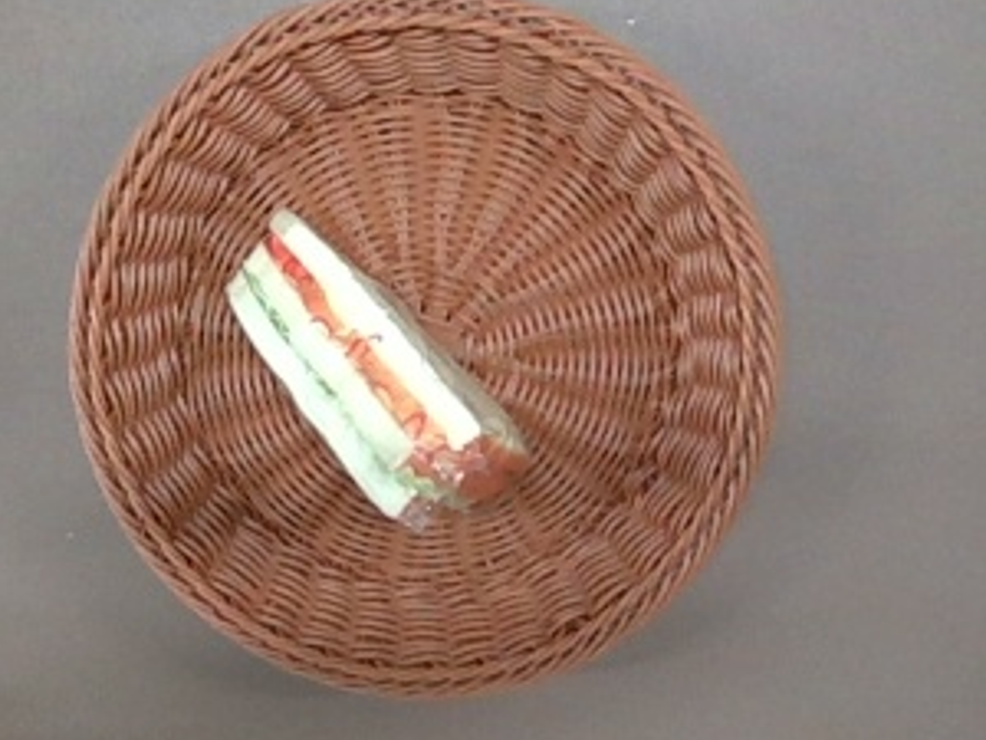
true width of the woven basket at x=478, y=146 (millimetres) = 289
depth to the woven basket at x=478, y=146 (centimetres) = 54.4
